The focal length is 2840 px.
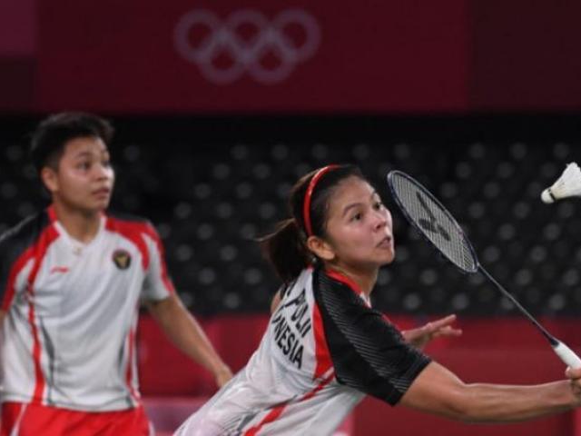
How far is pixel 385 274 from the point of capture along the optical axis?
14321 millimetres

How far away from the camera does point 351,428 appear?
8.57 metres

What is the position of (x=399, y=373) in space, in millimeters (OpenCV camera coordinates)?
(186, 265, 4832)

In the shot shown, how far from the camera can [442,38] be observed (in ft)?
46.6

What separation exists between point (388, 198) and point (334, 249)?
8499 mm

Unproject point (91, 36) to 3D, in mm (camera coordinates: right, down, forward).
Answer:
(-1024, -931, 14569)

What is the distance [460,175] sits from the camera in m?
14.8

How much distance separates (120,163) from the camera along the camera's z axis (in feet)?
49.1

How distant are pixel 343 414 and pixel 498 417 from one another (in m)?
0.57

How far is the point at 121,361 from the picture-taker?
6.96m

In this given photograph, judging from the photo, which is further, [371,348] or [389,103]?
[389,103]

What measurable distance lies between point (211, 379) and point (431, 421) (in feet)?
9.12

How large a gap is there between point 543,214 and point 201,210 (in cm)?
179

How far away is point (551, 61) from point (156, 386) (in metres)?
4.05

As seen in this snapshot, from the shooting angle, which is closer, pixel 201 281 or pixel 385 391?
pixel 385 391

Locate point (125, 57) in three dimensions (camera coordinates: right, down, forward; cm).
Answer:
(-85, -82, 1457)

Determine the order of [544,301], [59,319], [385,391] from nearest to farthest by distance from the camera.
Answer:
[385,391] < [59,319] < [544,301]

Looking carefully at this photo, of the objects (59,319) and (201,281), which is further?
(201,281)

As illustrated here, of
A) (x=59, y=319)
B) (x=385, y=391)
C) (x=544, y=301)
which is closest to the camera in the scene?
(x=385, y=391)

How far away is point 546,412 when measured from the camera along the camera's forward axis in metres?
4.60

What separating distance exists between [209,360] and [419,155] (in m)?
7.82

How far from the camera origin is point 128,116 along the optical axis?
48.7ft

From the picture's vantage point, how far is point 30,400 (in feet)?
22.6
